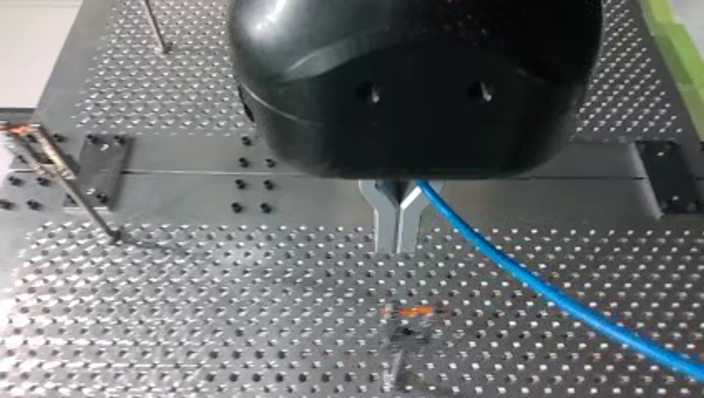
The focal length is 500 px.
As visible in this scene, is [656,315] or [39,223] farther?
[39,223]

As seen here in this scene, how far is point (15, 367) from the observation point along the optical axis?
443 mm

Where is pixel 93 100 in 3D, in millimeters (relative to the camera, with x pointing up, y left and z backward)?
(138, 317, -609)

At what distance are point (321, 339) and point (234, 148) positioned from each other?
0.246 metres

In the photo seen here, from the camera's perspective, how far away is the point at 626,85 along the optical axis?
0.638 meters

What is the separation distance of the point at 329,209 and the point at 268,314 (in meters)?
0.128

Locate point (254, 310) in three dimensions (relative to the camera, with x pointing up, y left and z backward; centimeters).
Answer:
(-9.1, 9.6, -47.4)

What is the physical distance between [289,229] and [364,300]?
0.360 ft

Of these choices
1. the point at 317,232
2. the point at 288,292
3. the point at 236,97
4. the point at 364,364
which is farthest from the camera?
the point at 236,97

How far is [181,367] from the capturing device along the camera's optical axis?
0.446m

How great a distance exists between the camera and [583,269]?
50.2 centimetres

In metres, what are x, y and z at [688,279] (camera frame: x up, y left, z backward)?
(-0.064, -0.326, -0.498)

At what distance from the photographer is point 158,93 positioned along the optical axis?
61.8cm

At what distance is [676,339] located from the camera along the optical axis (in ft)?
1.528

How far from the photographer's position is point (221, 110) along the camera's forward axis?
0.606 meters

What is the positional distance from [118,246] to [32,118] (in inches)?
8.50

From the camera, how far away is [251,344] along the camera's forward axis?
460mm

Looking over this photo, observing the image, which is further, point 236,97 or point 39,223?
point 236,97

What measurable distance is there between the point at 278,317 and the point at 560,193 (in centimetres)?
32.8

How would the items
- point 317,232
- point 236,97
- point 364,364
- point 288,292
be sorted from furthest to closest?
point 236,97 → point 317,232 → point 288,292 → point 364,364

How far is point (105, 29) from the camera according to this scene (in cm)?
67.7

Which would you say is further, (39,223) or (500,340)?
(39,223)

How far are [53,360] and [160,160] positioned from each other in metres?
0.229
